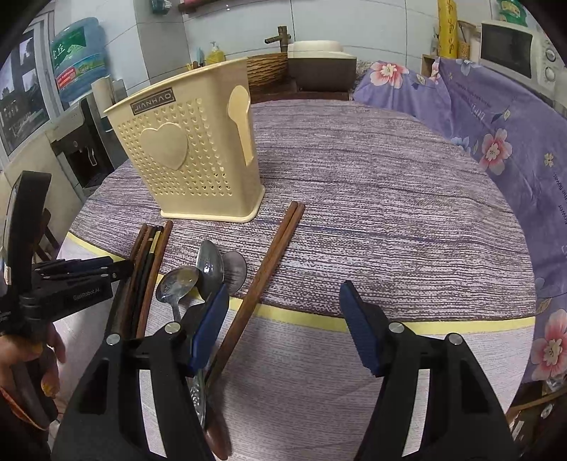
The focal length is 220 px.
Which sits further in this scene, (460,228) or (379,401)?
(460,228)

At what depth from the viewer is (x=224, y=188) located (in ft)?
0.650

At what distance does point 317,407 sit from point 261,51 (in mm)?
1284

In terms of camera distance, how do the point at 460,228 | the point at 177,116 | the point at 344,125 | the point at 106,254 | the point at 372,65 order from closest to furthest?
the point at 177,116 → the point at 460,228 → the point at 106,254 → the point at 344,125 → the point at 372,65

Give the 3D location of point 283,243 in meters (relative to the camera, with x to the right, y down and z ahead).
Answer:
(-0.001, 0.014, 0.200)

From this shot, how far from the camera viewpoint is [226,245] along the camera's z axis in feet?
0.688

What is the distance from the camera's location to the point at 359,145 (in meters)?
0.316

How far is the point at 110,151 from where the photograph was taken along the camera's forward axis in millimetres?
668

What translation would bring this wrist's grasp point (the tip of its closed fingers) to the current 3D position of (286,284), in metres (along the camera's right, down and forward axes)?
(0.001, 0.009, 0.045)

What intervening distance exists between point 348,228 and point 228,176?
12.3 centimetres

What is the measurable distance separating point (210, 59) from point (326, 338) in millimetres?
1253

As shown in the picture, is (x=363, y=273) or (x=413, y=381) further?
(x=363, y=273)

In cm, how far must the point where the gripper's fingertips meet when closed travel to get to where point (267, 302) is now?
4.4

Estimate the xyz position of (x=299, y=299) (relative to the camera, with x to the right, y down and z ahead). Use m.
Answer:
(0.012, 0.055, 0.164)

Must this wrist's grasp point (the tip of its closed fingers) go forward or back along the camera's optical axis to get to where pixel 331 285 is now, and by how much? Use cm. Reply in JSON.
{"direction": "forward", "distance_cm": 4.0}

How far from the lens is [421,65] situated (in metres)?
0.753

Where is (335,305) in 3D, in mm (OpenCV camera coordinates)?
(39, 59, 157)

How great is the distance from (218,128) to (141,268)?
161 mm

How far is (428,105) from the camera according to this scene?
54.2cm

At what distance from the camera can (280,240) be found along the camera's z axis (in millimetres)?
202

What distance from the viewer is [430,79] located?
20.90 inches

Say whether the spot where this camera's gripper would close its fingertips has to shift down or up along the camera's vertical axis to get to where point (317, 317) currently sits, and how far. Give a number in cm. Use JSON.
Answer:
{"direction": "down", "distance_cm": 3.0}

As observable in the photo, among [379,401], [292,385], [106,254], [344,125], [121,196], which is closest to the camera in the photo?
[379,401]

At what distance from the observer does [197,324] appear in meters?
0.077

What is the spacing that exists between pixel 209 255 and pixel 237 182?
70 millimetres

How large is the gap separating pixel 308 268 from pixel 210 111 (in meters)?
0.148
